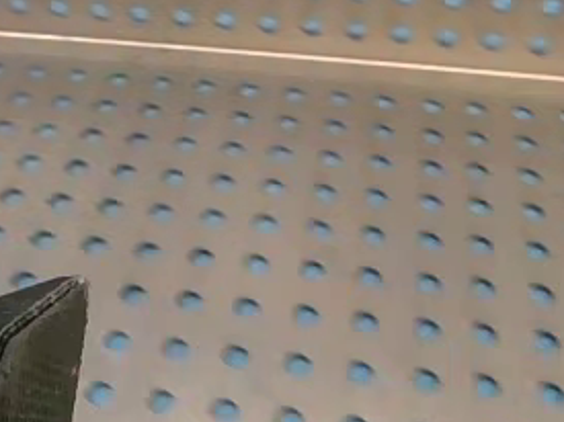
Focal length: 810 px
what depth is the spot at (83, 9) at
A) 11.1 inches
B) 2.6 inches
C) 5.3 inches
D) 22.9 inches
A
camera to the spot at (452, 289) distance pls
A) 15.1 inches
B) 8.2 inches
B
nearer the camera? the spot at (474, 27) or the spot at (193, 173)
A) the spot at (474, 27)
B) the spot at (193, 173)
B
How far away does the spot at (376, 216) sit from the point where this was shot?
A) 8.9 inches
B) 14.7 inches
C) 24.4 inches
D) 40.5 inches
A
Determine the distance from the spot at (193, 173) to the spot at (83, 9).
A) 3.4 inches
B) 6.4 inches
A
